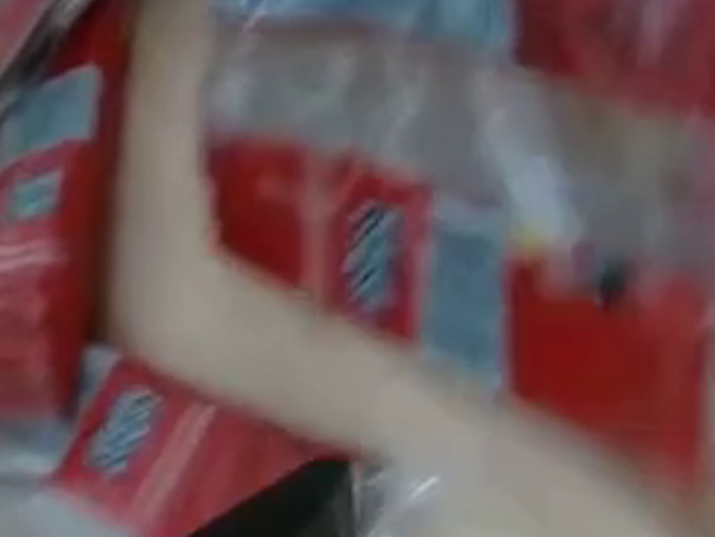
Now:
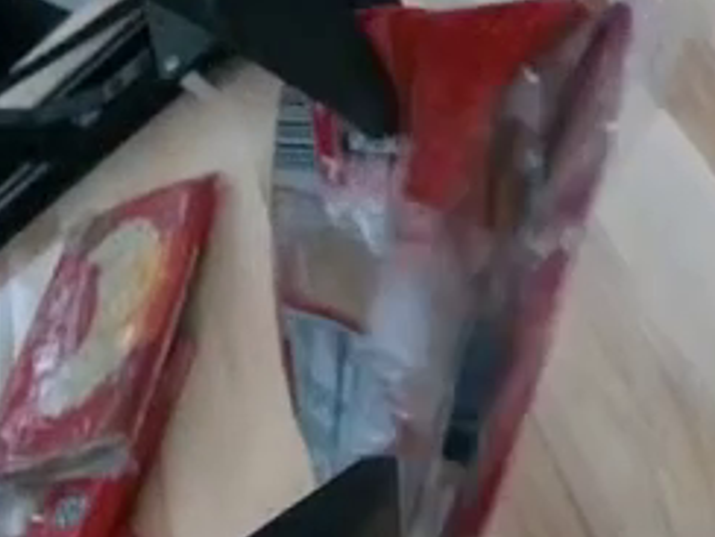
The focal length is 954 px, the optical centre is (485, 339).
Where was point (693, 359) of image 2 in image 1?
out of view
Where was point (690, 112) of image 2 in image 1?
out of view
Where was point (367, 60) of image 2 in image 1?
moved
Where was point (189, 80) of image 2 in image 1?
out of view
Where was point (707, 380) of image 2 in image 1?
out of view
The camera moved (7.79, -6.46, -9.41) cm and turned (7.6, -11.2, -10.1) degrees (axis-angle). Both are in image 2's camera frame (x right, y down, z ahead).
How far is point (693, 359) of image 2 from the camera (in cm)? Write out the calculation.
Same point in image 1: out of view, so can't triangulate
Estimated depth ≈ 29.7 cm
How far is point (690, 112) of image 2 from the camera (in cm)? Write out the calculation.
Same point in image 1: out of view, so can't triangulate
Estimated depth ≈ 34.3 cm
